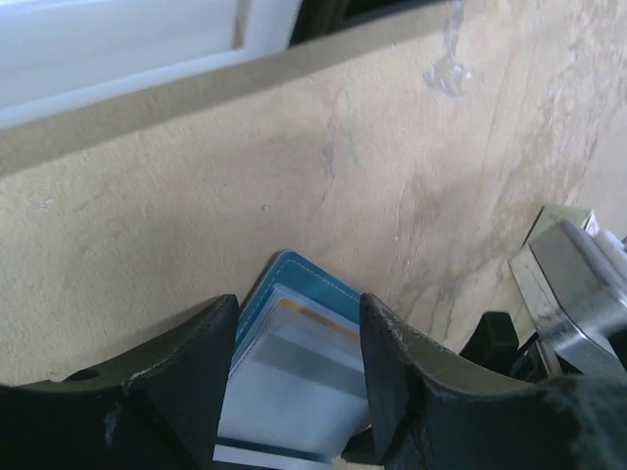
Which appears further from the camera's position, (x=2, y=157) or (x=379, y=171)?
(x=379, y=171)

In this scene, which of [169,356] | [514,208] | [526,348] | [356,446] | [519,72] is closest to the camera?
[169,356]

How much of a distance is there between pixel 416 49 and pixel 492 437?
0.17 meters

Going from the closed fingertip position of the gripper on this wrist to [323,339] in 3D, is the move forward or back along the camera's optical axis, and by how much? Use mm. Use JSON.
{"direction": "forward", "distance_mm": 25}

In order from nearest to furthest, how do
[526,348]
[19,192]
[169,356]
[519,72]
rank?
[169,356]
[19,192]
[526,348]
[519,72]

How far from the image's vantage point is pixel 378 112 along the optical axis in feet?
0.56

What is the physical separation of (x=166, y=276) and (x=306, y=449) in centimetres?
11.6

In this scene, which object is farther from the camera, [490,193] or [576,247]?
[490,193]

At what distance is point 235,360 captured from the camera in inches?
5.98

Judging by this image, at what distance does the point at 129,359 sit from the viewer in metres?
0.08

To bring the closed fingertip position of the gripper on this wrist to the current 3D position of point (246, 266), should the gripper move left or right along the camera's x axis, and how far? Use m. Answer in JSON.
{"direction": "left", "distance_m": 0.020}

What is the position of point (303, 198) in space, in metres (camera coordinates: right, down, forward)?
(-0.006, -0.017, 0.159)

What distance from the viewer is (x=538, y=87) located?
0.24 meters

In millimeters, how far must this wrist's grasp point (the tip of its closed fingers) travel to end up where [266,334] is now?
21

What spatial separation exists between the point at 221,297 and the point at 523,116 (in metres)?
0.22

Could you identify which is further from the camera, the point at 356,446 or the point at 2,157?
the point at 356,446

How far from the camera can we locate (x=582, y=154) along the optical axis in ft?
1.01

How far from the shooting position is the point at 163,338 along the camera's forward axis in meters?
0.10

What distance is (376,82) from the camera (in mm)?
167

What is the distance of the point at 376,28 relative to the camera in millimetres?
160

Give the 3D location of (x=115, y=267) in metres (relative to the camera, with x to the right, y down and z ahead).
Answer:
(-0.066, 0.010, 0.123)

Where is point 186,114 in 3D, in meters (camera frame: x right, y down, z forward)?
(-0.043, -0.041, 0.124)

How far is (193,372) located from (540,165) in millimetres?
275

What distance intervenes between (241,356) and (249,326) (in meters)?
0.01

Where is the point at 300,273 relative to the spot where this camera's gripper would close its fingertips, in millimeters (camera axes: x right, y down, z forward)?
(0, -10, 14)

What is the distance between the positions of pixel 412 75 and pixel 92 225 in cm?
14.8

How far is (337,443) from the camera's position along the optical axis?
0.656 feet
